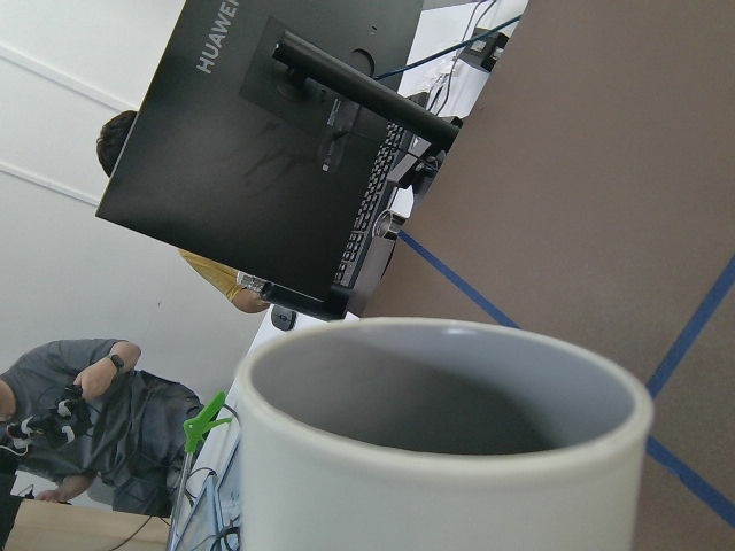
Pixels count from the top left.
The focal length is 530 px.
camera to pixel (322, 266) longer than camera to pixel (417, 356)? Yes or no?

Yes.

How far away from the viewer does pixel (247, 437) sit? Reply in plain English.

Along the camera's viewing axis, pixel (247, 437) is 3.9 inches out.

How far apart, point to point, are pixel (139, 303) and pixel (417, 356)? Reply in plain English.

Taking depth into account, pixel (139, 303) and pixel (417, 356) are 103.8 inches apart.

